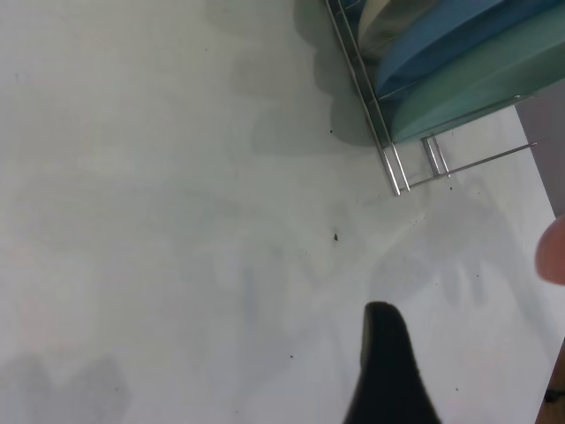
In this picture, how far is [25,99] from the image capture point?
216 mm

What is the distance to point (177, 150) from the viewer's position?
266 millimetres

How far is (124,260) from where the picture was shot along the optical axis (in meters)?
0.23

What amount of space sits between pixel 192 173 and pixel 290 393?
0.12 m

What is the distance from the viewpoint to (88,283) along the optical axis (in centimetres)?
21.6

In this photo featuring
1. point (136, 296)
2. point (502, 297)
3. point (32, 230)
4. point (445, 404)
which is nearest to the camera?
point (32, 230)

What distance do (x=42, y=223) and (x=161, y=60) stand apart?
4.26 inches

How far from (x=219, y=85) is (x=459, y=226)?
0.28 metres

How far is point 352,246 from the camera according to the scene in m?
0.36

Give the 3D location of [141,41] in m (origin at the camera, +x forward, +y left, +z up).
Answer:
(0.267, 0.072, 0.087)

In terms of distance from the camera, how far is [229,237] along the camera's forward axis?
0.28 meters

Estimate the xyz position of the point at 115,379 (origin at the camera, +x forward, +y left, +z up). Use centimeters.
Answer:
(21.5, 6.8, -6.3)

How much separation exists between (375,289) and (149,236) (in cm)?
17.6

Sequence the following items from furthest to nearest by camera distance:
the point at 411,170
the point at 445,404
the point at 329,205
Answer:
the point at 411,170 > the point at 445,404 > the point at 329,205

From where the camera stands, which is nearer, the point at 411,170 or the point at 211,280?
the point at 211,280

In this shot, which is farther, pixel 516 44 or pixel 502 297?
pixel 502 297

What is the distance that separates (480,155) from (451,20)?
0.938 feet

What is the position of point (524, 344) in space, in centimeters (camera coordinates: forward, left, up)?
(54.4, -23.5, -12.6)

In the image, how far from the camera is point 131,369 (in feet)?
0.73

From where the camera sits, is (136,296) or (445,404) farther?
(445,404)

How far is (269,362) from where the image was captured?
277 millimetres

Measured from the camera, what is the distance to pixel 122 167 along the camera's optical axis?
0.24 m

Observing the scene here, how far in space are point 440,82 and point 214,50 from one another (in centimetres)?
13.7
